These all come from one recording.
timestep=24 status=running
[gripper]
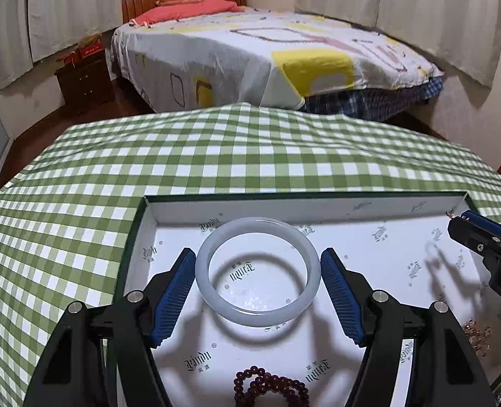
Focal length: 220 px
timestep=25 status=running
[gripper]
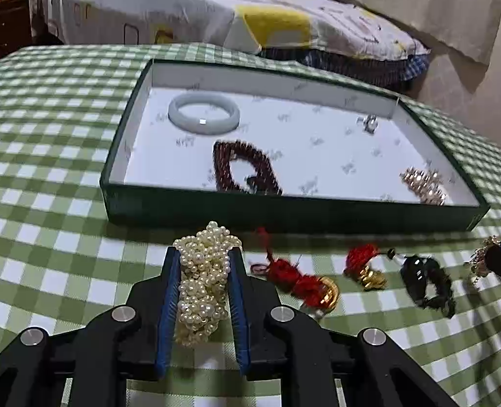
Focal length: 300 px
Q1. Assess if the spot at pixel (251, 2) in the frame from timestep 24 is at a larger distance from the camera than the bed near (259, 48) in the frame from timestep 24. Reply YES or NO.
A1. YES

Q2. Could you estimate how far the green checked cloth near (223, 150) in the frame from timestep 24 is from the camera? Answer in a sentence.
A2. The depth is 23.9 cm.

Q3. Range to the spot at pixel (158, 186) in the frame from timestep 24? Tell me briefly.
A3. Close to 21.1 cm.

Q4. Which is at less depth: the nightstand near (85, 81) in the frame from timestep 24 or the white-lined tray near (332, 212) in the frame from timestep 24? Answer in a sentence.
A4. The white-lined tray sits closer.

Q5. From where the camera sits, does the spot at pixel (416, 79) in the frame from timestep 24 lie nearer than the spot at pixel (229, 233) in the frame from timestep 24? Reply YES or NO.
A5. NO

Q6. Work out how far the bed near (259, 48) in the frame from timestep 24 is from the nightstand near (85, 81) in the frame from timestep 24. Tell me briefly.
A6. Looks like 175.3 cm.

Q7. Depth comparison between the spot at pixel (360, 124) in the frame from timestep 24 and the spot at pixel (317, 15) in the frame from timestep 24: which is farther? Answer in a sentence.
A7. The spot at pixel (317, 15) in the frame from timestep 24 is deeper.

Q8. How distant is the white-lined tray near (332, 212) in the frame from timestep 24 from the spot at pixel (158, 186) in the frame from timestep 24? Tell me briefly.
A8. roughly 16.4 cm

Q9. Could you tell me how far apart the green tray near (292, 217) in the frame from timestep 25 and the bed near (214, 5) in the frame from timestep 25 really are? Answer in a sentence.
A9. It's about 50.8 cm.

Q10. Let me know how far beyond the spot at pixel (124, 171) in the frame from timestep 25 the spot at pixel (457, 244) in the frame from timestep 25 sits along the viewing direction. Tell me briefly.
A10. Around 3.3 cm, I think.

